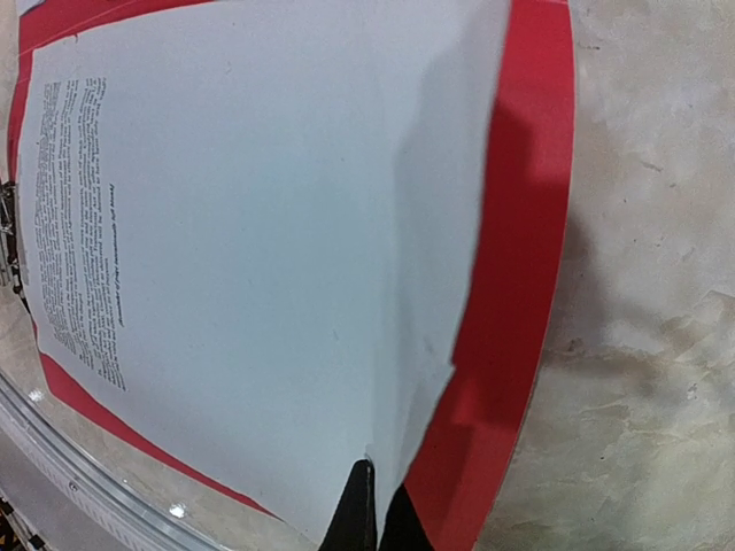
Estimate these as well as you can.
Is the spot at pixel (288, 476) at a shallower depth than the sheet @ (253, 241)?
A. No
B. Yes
A
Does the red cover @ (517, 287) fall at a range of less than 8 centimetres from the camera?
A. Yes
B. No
B
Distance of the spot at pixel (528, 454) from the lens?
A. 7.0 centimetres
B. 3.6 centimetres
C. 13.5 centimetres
C
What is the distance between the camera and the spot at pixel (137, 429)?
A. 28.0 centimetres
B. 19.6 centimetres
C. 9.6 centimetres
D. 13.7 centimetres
B
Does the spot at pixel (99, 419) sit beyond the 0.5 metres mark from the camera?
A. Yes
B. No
B
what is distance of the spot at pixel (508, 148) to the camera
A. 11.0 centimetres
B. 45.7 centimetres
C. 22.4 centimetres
A
